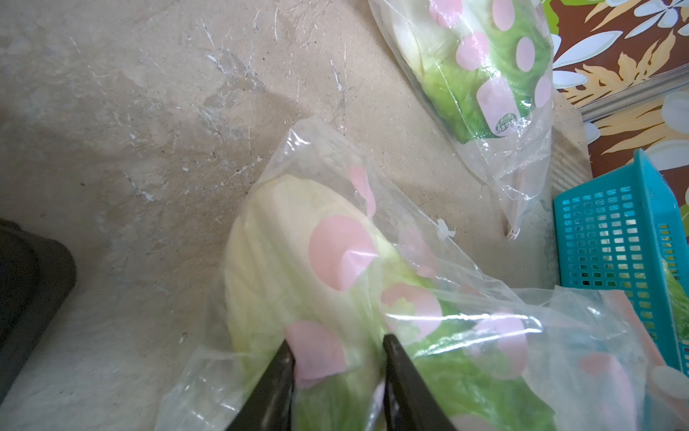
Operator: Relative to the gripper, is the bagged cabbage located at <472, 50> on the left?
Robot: no
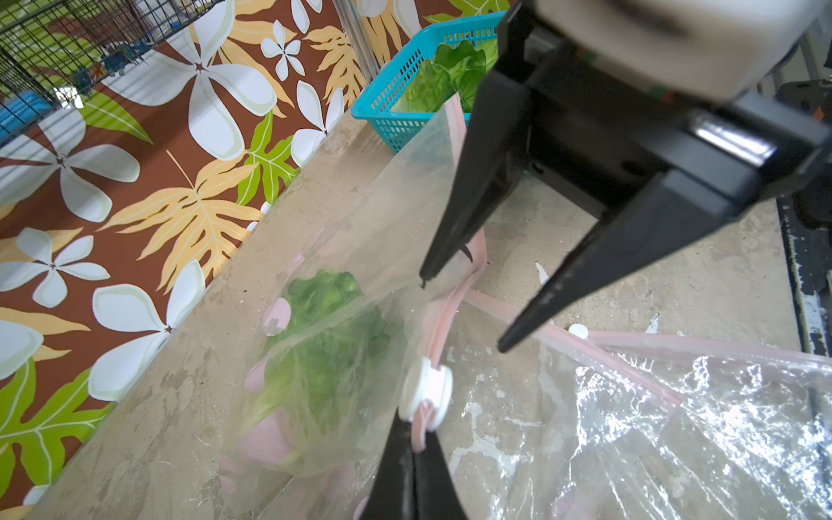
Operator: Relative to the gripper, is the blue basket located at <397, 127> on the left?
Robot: yes
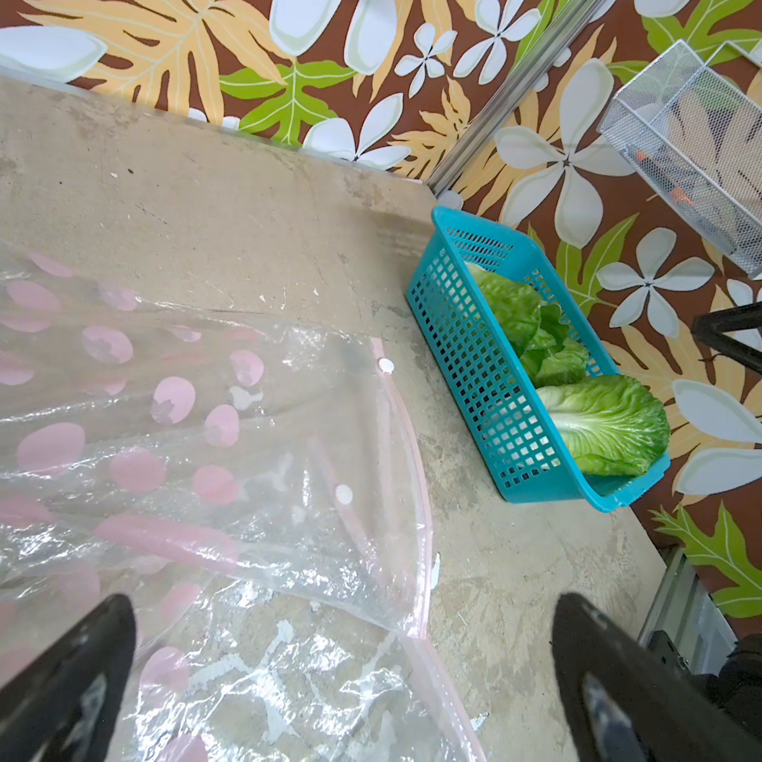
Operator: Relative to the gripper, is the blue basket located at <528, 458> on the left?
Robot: no
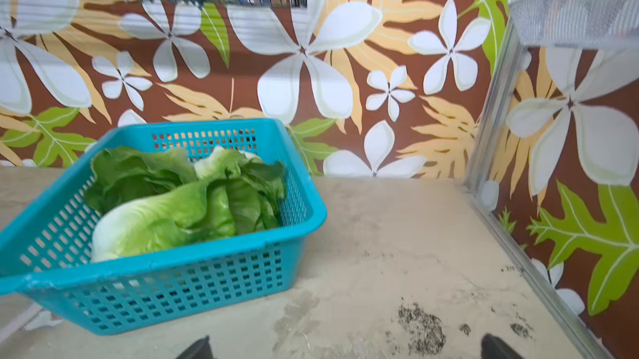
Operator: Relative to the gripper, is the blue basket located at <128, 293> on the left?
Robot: yes
